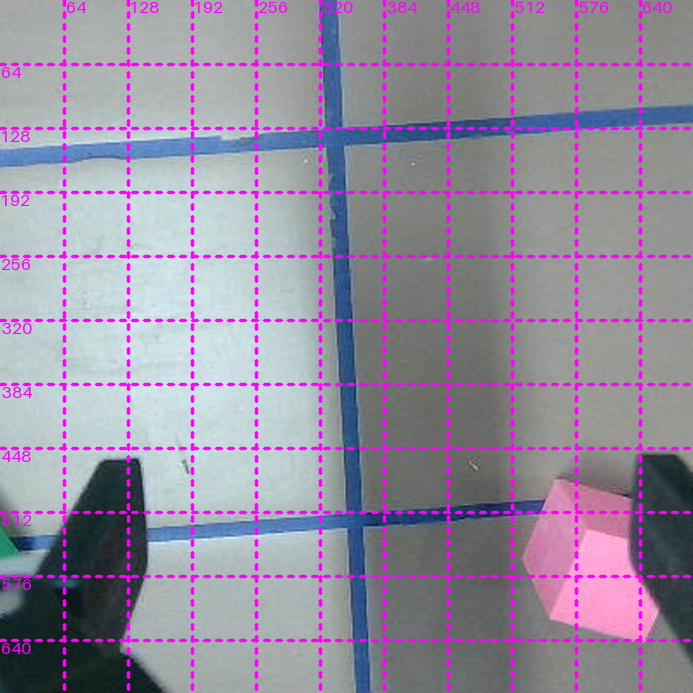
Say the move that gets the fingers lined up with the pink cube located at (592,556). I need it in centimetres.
right: 13 and down: 18

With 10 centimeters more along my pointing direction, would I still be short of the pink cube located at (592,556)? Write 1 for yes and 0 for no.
1

